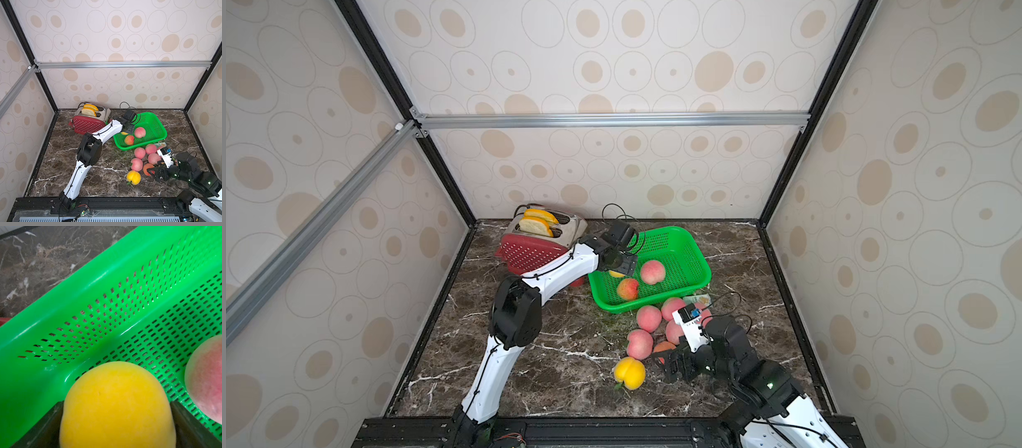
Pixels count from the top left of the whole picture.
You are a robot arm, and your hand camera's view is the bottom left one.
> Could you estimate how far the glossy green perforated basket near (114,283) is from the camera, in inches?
3.7 inches
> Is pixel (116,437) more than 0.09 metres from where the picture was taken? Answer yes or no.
no
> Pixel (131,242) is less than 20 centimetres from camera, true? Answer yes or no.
yes
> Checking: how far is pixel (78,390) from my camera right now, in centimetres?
7.9 centimetres
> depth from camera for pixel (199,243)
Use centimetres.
11.4 centimetres
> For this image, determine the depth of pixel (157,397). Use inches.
2.9 inches
